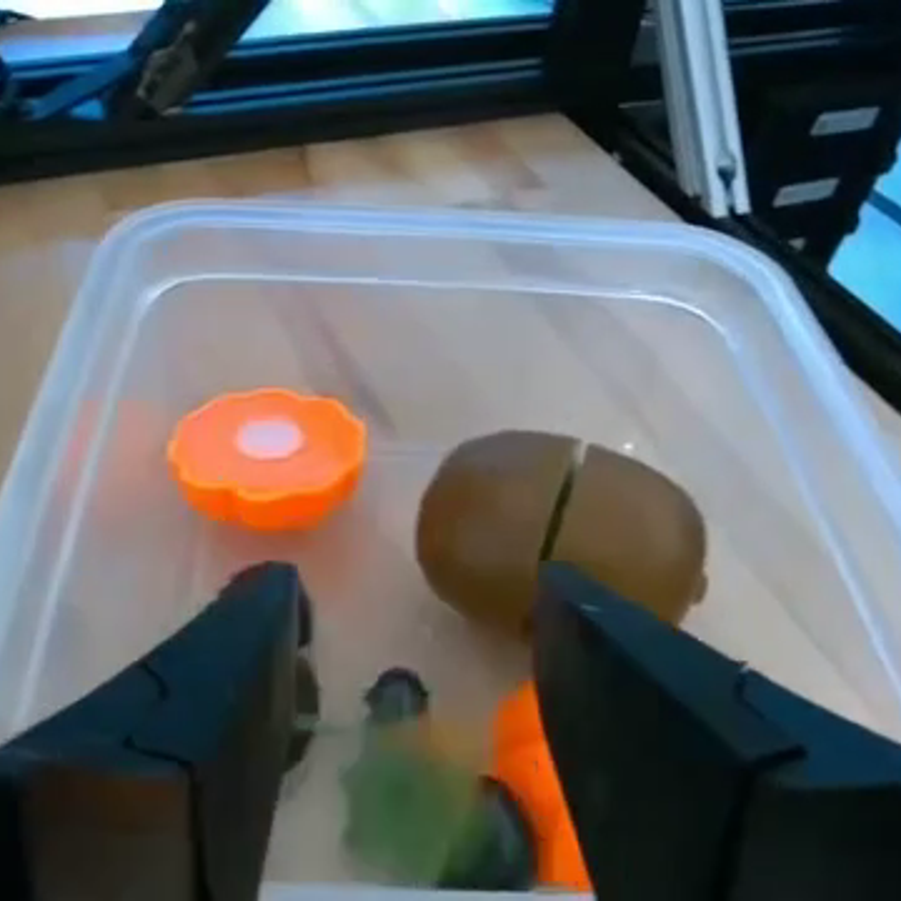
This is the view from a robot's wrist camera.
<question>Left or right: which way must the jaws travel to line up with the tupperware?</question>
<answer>right</answer>
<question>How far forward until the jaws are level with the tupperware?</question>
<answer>7.5 inches</answer>
